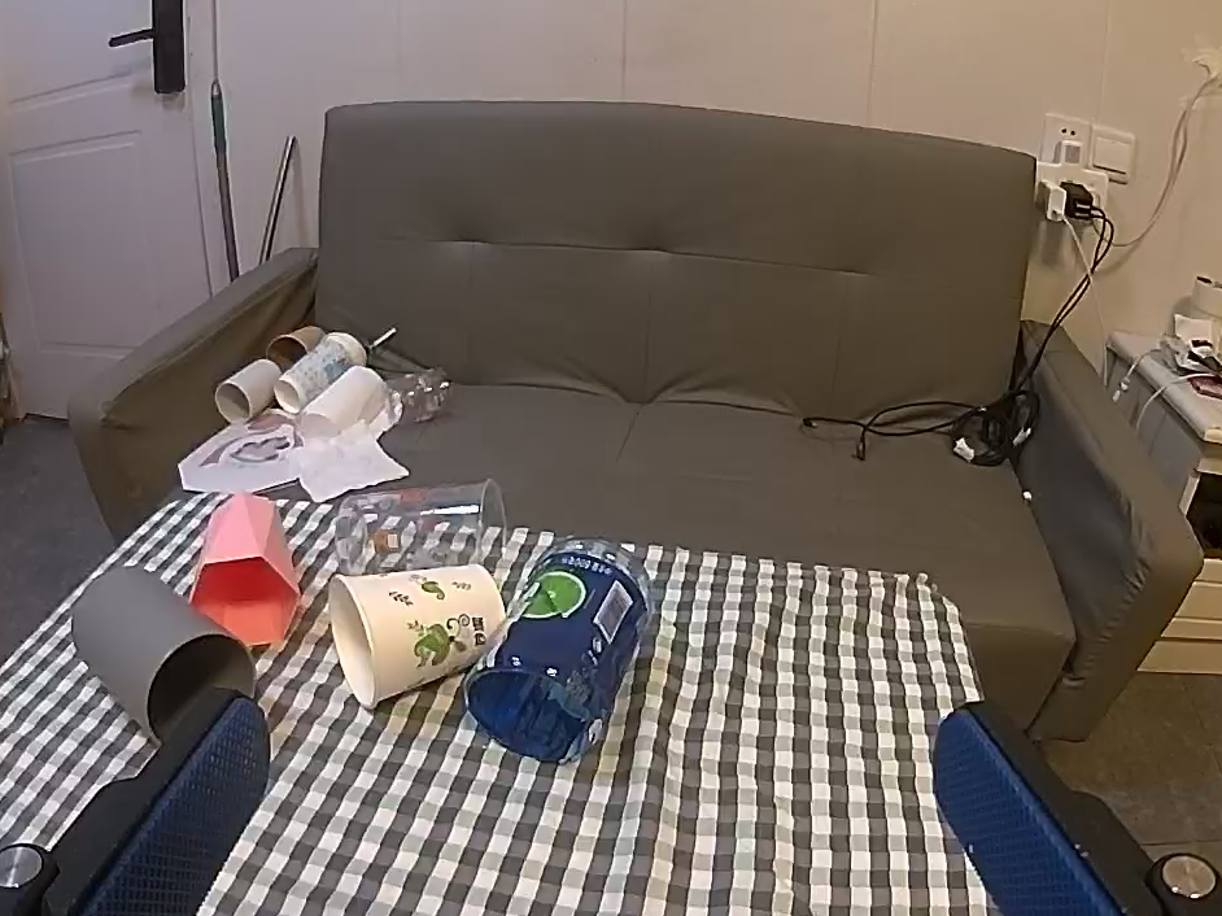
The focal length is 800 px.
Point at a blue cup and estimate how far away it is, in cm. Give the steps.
Location: (544, 688)
Edge pixels: (510, 615), (622, 681)
Size in the image = √((622 − 510)² + (681 − 615)²) = 130 px
True size ≈ 6.4 cm
Depth = focal length × true size ÷ size in the image = 800 × 6.4 ÷ 130 = 39.4 cm
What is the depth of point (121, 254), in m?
1.538
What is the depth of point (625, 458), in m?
1.086
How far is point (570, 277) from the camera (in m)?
1.232
